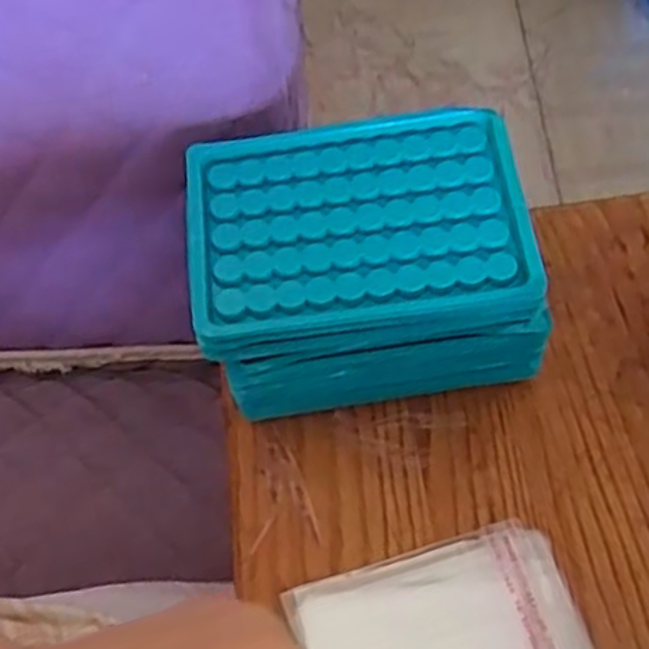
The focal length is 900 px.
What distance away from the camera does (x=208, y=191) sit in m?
0.372

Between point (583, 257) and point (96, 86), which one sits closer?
point (96, 86)

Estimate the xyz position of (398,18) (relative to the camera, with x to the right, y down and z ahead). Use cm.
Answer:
(10.0, -41.1, 121.7)

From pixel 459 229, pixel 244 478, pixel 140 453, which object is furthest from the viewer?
pixel 140 453

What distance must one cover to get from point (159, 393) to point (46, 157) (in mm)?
173

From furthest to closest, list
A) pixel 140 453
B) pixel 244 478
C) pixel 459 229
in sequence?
pixel 140 453
pixel 244 478
pixel 459 229

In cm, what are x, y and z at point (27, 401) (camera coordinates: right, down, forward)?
(-17.4, 4.5, 52.3)

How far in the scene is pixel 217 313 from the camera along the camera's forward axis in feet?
1.121

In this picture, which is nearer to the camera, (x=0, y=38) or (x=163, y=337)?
(x=0, y=38)

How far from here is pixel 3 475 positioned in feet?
1.628

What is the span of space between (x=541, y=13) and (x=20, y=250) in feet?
3.030

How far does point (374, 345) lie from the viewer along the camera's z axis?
0.354 meters

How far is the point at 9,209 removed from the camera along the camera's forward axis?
0.428m

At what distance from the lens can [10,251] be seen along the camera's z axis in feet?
1.479

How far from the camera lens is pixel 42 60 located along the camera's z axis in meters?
0.365

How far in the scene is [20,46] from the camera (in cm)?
35.9

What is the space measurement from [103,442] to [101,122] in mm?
193

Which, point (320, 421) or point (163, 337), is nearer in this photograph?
point (320, 421)

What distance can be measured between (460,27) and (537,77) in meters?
0.125

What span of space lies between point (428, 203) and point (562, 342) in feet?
0.334

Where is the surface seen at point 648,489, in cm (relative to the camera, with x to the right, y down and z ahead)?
(13.5, 6.9, 37.3)

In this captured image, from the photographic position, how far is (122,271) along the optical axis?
474 mm

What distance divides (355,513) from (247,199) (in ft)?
0.455
